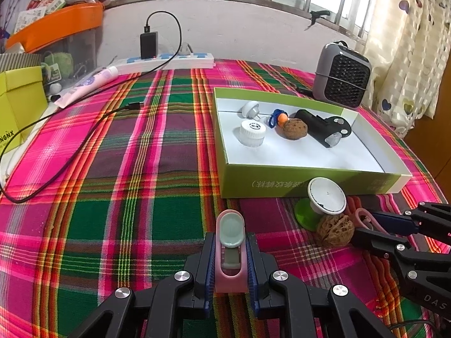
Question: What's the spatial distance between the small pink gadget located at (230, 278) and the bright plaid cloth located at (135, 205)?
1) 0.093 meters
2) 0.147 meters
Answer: 1

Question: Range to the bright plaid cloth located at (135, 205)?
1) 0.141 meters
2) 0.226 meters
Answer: 1

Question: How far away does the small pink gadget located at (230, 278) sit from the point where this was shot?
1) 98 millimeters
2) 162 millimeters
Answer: 1

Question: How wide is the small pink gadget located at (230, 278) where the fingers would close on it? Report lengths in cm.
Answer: 1.7 centimeters

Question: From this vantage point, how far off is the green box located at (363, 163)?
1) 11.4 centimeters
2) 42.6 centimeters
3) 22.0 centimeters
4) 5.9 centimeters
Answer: 3

